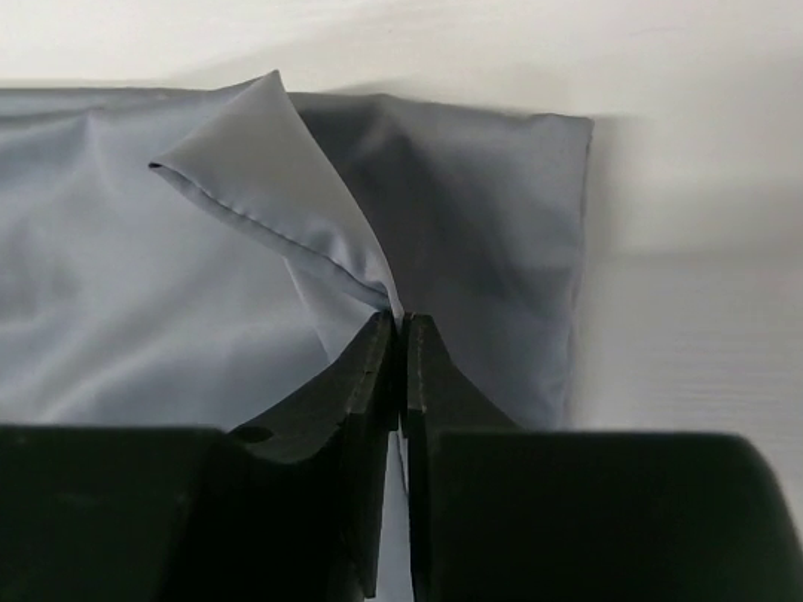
Operator: What is the lateral distance, with direction, from the gripper tips to the grey cloth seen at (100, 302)?
Robot: Left by 14.2 centimeters
Operator: distance from camera to the grey cloth?
Robot: 26.2 centimeters
